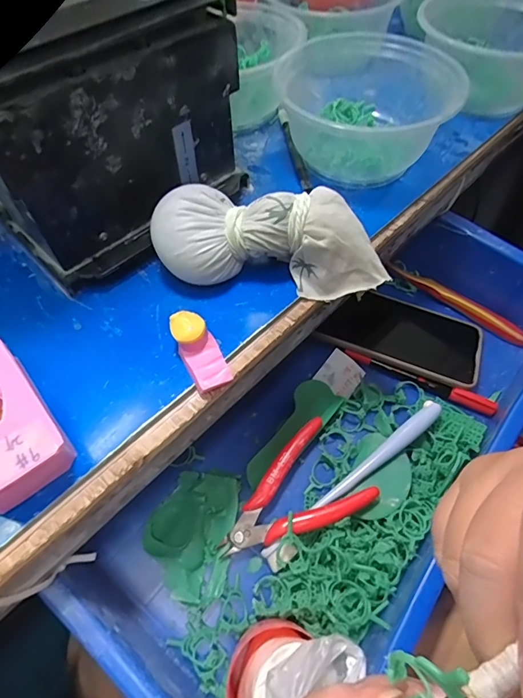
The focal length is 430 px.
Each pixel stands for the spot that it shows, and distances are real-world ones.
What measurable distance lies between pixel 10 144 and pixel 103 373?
12.3 centimetres

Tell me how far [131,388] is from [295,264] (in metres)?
0.13

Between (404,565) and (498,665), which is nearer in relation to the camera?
(498,665)

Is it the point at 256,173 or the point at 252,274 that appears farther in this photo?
the point at 256,173

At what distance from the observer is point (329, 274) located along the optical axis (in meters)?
0.27

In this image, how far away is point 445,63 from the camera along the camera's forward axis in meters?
0.32

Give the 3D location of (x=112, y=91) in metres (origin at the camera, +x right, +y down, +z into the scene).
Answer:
(-0.077, -0.133, 0.220)

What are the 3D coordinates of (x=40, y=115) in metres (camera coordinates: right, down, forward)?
(-0.105, -0.111, 0.203)

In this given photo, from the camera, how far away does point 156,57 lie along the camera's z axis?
227mm

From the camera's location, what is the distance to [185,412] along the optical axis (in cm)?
23.9

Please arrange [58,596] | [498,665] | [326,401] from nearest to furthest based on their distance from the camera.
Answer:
[498,665]
[58,596]
[326,401]

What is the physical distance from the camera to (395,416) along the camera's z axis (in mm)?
379

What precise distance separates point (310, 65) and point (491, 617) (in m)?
0.43

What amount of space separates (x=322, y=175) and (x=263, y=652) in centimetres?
33.4

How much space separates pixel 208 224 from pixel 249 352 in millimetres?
80

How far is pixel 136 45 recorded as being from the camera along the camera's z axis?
227 mm

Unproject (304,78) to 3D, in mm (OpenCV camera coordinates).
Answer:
(40, -252, 398)

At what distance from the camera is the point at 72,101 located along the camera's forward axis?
0.688ft

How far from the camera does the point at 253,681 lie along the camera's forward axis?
0.25 meters

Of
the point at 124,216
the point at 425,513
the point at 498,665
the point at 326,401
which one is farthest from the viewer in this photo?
the point at 326,401

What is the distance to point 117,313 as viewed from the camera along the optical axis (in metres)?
0.27

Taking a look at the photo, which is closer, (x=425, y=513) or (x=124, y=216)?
(x=124, y=216)

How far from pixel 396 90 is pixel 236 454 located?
328 mm
